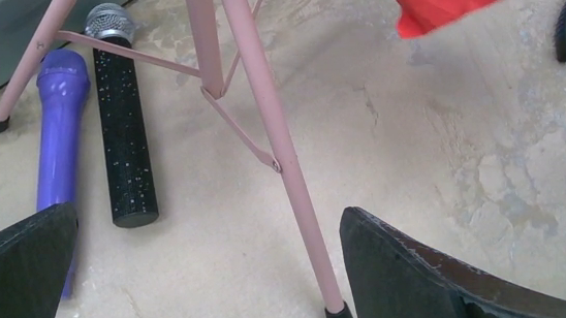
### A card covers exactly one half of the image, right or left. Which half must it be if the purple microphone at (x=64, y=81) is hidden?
left

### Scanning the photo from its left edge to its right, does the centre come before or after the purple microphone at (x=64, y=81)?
after

